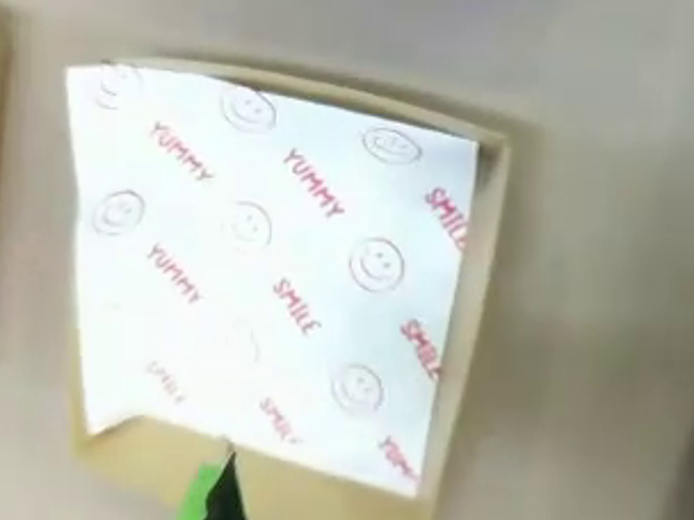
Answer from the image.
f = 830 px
[INFO] est. distance the paper-lined box at pixel (270, 281) to point (555, 137) (centimetres): 10.3
[INFO] the paper-lined box at pixel (270, 281) depth (from camera) (centimetres): 27.0
[INFO] point (140, 361) z-depth (centimetres): 29.4
[INFO] point (544, 345) depth value (centimetres): 24.5
[INFO] estimated depth of point (144, 112) (centimetres): 25.0
[INFO] distance camera to point (555, 137) (centimetres): 23.2
